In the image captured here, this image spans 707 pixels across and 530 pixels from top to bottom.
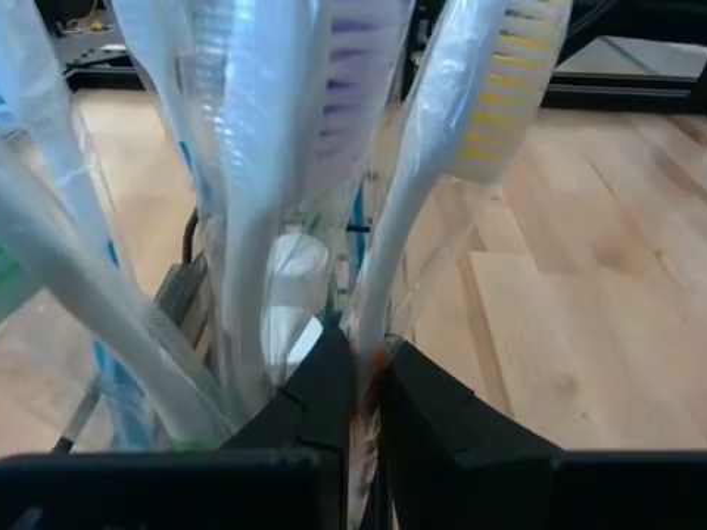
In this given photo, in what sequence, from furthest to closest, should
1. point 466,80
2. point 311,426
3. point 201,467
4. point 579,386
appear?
point 579,386 > point 466,80 > point 311,426 > point 201,467

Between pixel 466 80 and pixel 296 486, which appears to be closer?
pixel 296 486

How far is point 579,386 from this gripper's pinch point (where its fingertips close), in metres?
0.255

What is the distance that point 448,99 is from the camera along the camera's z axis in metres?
0.087

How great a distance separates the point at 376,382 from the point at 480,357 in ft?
0.828

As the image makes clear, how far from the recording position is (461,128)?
8.9 cm

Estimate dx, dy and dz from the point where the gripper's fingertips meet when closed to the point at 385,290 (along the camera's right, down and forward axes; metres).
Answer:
(0.004, -0.015, -0.015)

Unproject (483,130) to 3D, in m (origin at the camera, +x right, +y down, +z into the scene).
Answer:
(0.024, -0.025, 0.091)

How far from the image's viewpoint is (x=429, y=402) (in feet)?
0.240

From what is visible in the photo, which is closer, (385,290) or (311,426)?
(311,426)

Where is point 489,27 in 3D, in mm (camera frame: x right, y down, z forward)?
(24, -42, 86)

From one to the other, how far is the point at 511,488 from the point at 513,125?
7.0 centimetres

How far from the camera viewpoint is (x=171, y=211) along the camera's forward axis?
45.9 cm

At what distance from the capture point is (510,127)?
0.306 feet

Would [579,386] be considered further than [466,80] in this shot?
Yes

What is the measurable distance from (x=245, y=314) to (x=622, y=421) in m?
0.265

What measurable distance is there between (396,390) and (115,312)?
0.175ft

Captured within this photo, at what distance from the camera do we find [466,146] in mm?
90

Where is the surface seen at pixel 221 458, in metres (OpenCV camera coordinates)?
(-0.010, 0.015, 0.035)

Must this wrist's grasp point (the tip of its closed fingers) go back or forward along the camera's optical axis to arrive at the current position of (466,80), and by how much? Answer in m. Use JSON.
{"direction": "back", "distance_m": 0.023}

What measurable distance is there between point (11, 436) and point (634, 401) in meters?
0.370

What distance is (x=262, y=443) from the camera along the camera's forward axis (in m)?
0.060

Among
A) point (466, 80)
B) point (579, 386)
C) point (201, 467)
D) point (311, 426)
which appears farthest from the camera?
point (579, 386)

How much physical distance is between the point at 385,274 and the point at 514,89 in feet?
0.139

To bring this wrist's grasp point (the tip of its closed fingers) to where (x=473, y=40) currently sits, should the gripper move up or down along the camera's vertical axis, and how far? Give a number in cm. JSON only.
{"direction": "up", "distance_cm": 6.0}

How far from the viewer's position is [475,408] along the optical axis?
7.1 cm

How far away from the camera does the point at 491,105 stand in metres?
0.090
